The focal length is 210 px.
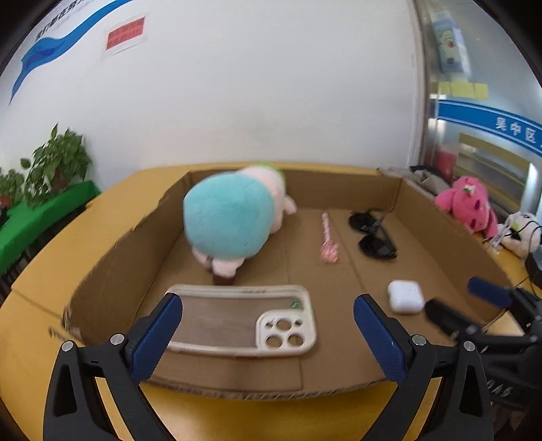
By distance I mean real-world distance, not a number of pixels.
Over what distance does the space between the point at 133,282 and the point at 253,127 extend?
30.52 inches

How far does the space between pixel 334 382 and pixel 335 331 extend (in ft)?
0.18

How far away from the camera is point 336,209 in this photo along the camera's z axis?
425mm

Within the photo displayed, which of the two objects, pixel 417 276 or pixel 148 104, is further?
pixel 148 104

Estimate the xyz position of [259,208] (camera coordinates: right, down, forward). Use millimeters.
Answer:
(-10, -28, 235)

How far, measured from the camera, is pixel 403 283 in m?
0.21

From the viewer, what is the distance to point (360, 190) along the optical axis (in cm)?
40.2

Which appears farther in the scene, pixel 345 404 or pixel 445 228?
pixel 445 228

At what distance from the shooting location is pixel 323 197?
1.352ft

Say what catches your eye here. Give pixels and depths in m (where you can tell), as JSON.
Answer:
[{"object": "cream phone case", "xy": [244, 321], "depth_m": 0.192}, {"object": "shallow cardboard box", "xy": [342, 190], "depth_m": 0.404}, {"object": "white earbud case", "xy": [405, 296], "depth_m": 0.189}, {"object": "pink plush", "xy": [469, 206]}, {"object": "white plush", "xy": [522, 230]}, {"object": "pink wand", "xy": [327, 242], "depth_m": 0.301}]

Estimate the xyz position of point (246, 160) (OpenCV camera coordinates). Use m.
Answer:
(-0.098, -0.315, 0.860)

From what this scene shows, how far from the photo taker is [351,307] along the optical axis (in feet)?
0.68

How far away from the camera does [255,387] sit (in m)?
0.14

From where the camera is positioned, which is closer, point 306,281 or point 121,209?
point 306,281

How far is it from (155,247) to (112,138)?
0.93 m

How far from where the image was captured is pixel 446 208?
1.418ft

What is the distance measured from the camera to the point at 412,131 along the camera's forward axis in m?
0.77

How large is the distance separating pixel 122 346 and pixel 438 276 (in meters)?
0.37
